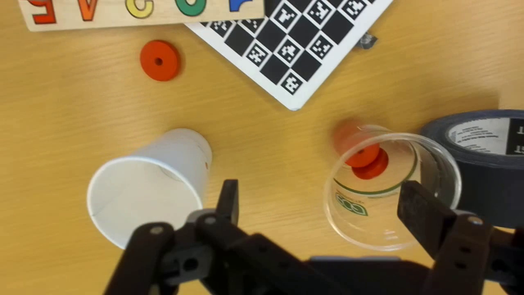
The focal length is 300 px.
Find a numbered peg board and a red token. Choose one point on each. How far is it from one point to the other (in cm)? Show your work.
Numbered peg board: pixel (50, 14), depth ≈ 26.3 cm
Red token: pixel (159, 53), depth ≈ 27.6 cm
Offset across the image ≈ 9.5 cm
Depth offset = 27.6 − 26.3 = 1.3 cm
Total distance = √(offset across the image² + depth offset²) = √(9.5² + 1.3²) = 9.6 cm
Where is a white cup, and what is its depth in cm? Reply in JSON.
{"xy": [148, 184], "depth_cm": 29.0}
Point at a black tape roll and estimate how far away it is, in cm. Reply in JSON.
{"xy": [481, 135], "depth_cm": 28.1}
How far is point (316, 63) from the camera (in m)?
0.265
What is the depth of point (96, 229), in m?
0.373
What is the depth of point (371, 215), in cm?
25.2
